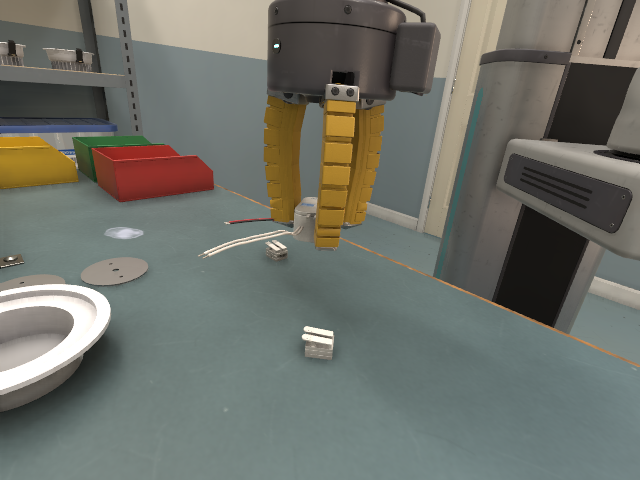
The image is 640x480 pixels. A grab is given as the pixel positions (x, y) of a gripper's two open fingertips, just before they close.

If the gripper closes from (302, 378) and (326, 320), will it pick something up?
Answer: Yes

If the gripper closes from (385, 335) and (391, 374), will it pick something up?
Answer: No

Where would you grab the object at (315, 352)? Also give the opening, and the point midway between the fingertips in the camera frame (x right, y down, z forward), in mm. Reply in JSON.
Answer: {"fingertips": [[315, 321], [323, 380]], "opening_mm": 64, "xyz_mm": [-1, 80, 257]}

